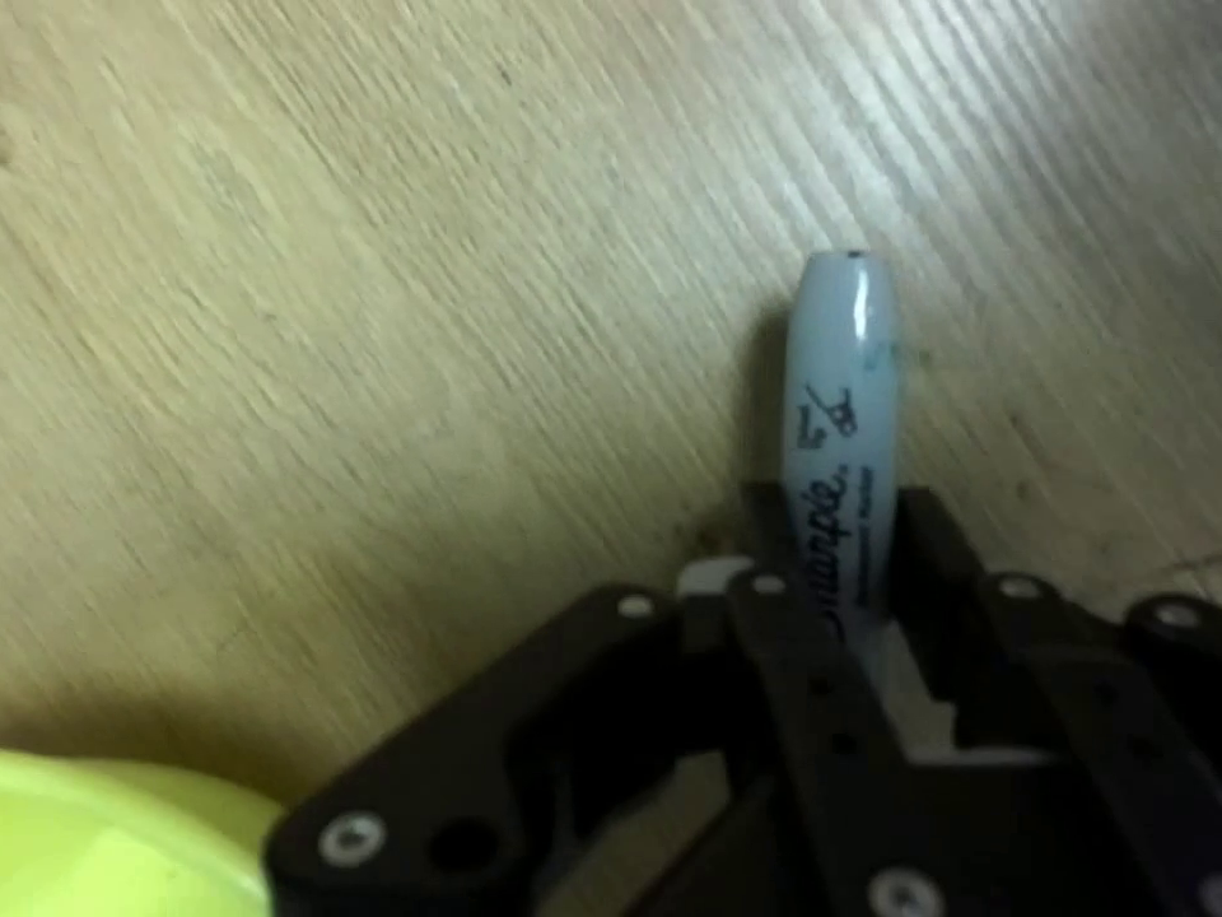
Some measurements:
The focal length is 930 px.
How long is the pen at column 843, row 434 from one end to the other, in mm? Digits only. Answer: 61
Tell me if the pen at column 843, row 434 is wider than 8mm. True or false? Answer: True
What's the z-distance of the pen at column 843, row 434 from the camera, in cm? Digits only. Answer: 15.5
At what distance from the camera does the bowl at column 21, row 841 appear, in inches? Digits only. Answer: 8.4
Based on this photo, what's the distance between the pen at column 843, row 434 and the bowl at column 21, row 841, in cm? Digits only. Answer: 20.6
